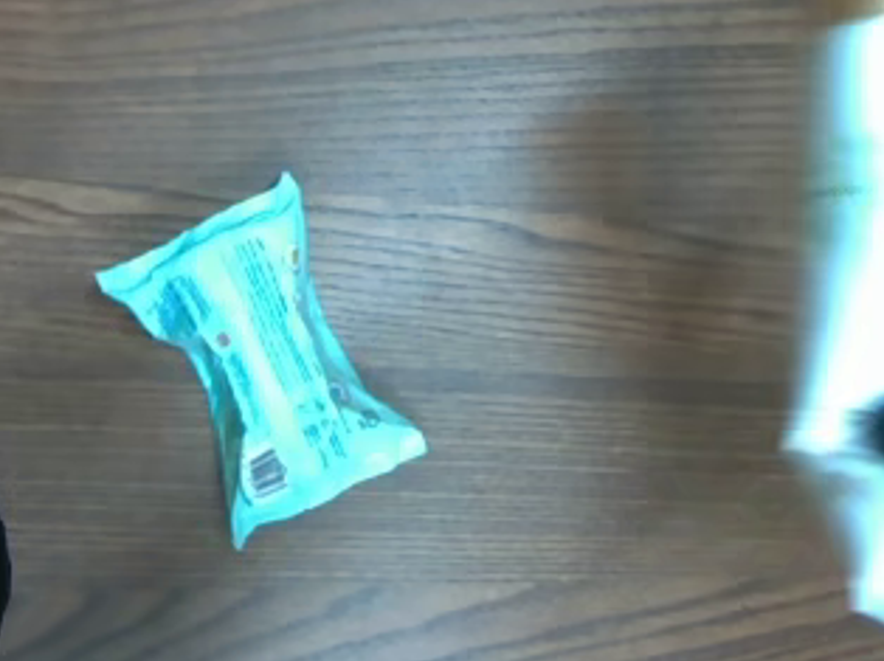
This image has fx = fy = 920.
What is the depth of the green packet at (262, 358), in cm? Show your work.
Real span ≈ 12.0 cm
Edge pixels: (194, 228), (335, 497)
Span in the image = √((335 − 194)² + (497 − 228)²) = 304 px
Distance from the camera = focal length × real span ÷ span in the image = 920 × 12.0 ÷ 304 = 36.3 cm
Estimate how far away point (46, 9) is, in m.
0.378
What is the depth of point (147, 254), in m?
0.349
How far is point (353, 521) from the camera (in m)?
0.386
